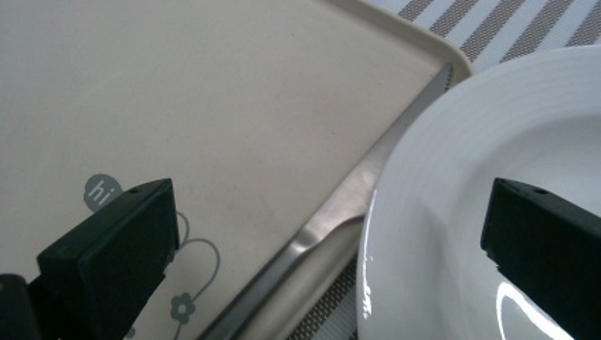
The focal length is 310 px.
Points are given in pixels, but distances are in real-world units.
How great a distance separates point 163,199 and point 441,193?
0.097 m

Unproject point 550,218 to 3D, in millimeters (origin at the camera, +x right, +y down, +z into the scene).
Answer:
(56, 11, 69)

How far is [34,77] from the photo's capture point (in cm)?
20.4

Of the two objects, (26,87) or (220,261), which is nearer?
(220,261)

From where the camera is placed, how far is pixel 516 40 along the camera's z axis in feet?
0.590

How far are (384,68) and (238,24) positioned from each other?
100 millimetres

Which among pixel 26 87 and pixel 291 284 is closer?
pixel 291 284

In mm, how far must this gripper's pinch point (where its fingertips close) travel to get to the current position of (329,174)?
41

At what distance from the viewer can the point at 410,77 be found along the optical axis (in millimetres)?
173

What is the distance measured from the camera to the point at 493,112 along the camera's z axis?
0.127 meters

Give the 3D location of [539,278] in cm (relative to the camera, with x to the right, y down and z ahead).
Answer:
(5.7, 2.6, 7.3)

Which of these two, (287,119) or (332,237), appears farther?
(287,119)

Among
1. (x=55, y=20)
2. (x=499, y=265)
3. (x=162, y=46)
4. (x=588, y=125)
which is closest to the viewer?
(x=499, y=265)

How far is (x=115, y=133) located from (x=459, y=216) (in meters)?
0.181

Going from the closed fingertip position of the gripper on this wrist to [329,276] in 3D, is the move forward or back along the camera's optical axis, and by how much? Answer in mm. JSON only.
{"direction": "forward", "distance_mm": 19}

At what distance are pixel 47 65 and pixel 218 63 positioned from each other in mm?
122

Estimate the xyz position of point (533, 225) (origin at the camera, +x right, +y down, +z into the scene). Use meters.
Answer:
(0.056, 0.014, 0.073)

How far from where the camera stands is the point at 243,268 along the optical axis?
137 mm

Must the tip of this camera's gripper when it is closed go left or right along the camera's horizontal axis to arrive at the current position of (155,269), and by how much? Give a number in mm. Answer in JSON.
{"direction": "left", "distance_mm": 45}

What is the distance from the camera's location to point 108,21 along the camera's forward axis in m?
0.215

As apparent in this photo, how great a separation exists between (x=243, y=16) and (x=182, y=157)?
10.8 centimetres

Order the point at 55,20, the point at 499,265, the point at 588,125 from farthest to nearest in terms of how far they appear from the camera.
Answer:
the point at 55,20 > the point at 588,125 > the point at 499,265

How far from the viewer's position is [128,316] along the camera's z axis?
6.7 cm

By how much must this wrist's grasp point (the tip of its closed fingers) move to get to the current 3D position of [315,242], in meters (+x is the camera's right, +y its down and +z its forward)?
(-0.002, 0.026, 0.026)

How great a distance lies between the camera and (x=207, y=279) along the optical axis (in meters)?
0.137

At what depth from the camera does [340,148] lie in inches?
6.24

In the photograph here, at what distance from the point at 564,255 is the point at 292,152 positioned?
11.5 cm
